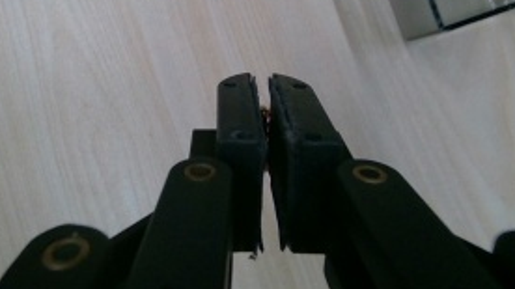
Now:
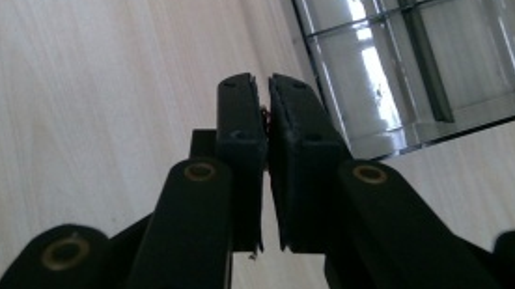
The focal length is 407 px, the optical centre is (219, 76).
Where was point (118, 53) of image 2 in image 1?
out of view
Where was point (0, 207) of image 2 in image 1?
[18, 126]
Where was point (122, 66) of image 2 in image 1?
out of view
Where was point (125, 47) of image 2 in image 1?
out of view
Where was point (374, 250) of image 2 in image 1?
on the gripper
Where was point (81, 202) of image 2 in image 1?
[110, 115]
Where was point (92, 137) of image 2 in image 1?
[121, 38]
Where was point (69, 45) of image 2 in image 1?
out of view
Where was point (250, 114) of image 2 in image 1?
on the gripper
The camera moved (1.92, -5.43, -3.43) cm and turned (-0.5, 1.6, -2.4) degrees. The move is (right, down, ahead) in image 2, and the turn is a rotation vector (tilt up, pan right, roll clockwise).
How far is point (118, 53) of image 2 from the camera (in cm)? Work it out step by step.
Match in image 1: out of view, so can't triangulate
Depth by eye ~ 22.2 cm
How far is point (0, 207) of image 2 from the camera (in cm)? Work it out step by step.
Match in image 1: (18, 126)
Lens distortion: small
With the camera's turn undone = (18, 126) rotated by (0.5, -1.6, 2.4) degrees = (2, 114)
Disparity in y = 114 - 207 = -93 px
Pixels from centre = 114 - 76 = 38 px
Depth = (focal length * move down - pixels from centre * move ahead) / disparity = (407 * (-5.43) - 38 * (-3.43)) / (-93) = (-2210.01 - (-130.34)) / (-93) = -2079.67 / (-93) = 22.4 cm
